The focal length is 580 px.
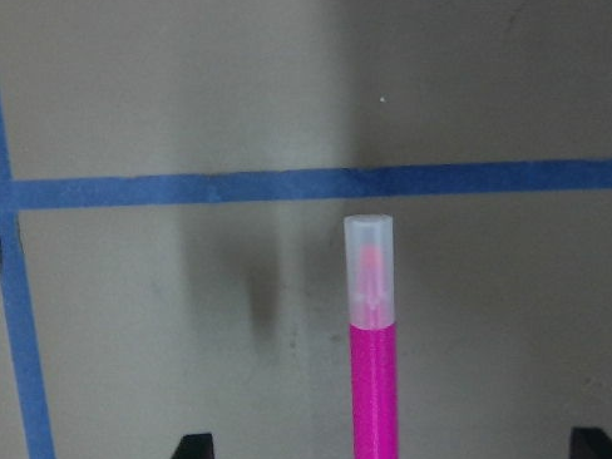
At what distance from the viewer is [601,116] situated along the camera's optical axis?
0.180 meters

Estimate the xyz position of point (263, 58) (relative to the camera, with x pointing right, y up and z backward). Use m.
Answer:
(-0.013, 0.054, -0.185)

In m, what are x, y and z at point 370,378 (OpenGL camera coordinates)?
(0.022, -0.050, -0.195)

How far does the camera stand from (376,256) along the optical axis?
0.188 m

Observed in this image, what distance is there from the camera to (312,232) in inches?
7.65

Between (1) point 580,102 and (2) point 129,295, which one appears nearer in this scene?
(1) point 580,102

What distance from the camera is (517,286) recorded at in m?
0.192

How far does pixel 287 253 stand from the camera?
196 mm

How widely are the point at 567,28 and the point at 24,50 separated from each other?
170 millimetres

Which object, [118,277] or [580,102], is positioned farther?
[118,277]

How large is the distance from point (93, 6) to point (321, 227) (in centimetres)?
9.9

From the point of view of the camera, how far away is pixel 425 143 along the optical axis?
18.6 centimetres

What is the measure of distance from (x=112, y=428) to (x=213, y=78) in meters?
0.128

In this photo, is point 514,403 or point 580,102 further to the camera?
point 514,403

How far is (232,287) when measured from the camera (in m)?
0.200

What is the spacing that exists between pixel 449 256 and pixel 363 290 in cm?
3.1

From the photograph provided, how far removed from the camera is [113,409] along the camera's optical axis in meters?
0.211

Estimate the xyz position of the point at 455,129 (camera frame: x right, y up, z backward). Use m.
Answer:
(0.048, 0.032, -0.184)

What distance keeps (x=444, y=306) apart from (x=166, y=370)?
10.0cm

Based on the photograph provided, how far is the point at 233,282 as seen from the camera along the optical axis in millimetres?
200

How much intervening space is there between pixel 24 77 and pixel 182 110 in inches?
1.99
